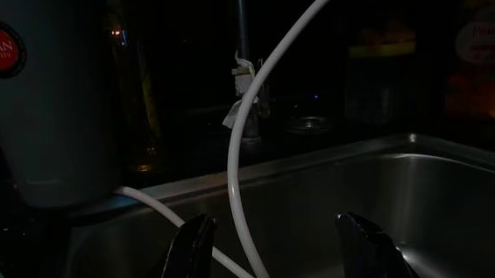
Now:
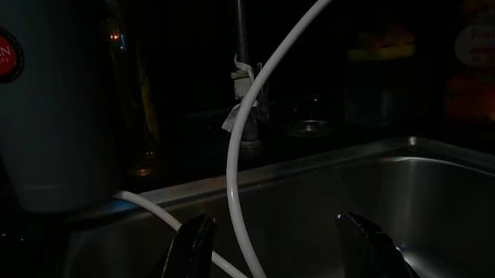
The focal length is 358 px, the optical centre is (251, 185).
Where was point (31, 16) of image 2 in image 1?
[32, 11]
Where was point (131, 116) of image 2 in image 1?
[132, 112]
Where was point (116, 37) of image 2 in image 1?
[117, 33]
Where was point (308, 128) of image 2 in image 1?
[309, 125]
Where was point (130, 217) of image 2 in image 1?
[132, 213]
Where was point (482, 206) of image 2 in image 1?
[481, 203]
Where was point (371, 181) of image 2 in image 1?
[371, 177]
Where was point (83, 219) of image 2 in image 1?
[84, 215]
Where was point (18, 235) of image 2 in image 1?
[20, 230]
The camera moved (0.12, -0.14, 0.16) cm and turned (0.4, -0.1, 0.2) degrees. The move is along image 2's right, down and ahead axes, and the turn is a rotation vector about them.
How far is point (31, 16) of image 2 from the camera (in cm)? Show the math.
Same point in image 1: (32, 11)
Lens distortion: small
With the camera's turn undone = (32, 11) rotated by (-0.4, 0.1, -0.2) degrees = (33, 15)
Parallax in x = 33 - 31 = 2 px, too small to triangulate
Depth: about 29.5 cm
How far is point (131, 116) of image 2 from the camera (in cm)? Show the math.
Same point in image 1: (132, 112)
Lens distortion: small
With the camera's turn undone = (132, 112) rotated by (-0.4, 0.1, -0.2) degrees = (133, 115)
Parallax in x = 133 - 131 = 2 px, too small to triangulate
Depth: about 41.5 cm
